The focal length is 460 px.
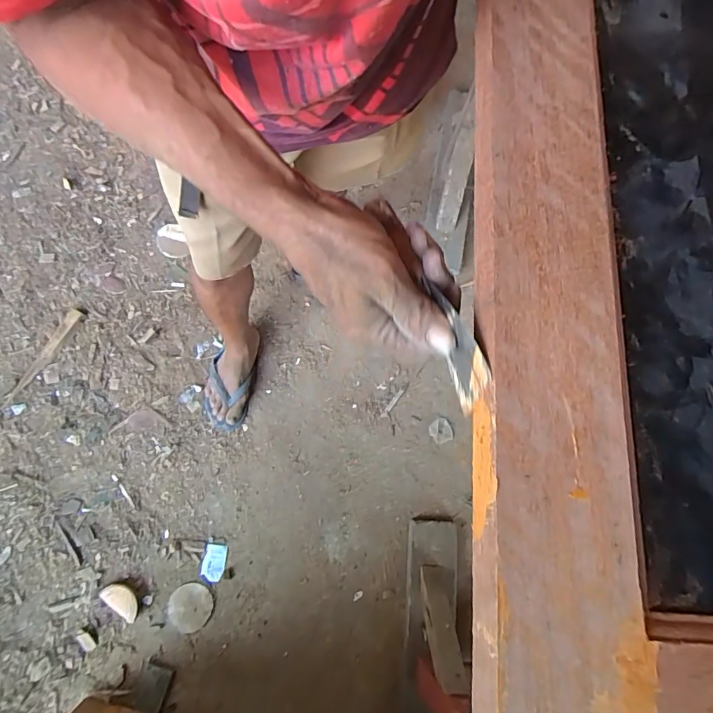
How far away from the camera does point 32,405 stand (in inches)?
40.55

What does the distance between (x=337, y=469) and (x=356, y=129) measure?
78.2cm

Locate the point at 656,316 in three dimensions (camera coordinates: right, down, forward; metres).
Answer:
(0.179, -0.024, 0.272)

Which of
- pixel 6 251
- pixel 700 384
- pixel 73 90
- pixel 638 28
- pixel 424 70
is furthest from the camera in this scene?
pixel 6 251

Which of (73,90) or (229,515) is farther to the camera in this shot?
(229,515)

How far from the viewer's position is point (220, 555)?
103.5cm

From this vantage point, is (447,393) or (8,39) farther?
(8,39)

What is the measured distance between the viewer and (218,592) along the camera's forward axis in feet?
3.34

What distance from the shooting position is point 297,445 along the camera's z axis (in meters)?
1.11

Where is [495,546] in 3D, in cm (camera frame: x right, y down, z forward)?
(6.6, 9.0, 21.6)

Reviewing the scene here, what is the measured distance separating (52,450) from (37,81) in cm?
108.1

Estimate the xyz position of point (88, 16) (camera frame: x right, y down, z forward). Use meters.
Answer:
(-0.172, -0.218, 0.292)

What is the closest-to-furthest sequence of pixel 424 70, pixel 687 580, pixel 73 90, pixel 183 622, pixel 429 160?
pixel 687 580, pixel 73 90, pixel 424 70, pixel 183 622, pixel 429 160

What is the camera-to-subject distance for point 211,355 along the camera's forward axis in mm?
1141

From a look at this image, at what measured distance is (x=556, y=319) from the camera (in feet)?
0.82

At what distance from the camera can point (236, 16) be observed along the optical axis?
10.75 inches

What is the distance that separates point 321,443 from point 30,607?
0.69 metres

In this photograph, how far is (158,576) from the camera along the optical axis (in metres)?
1.01

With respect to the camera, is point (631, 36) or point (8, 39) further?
point (8, 39)

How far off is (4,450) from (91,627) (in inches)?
16.82

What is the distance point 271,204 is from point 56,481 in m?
1.02

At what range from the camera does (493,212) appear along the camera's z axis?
0.27m

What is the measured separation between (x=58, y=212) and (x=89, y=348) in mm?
395
